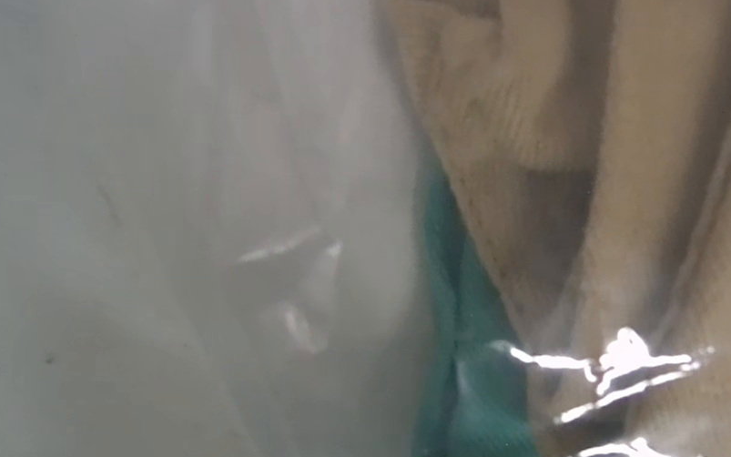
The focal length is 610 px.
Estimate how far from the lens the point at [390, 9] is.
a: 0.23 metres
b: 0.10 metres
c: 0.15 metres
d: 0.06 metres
b
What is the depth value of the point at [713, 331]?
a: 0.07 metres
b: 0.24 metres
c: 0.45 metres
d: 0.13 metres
a
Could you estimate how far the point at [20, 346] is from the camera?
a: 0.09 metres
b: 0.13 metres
a
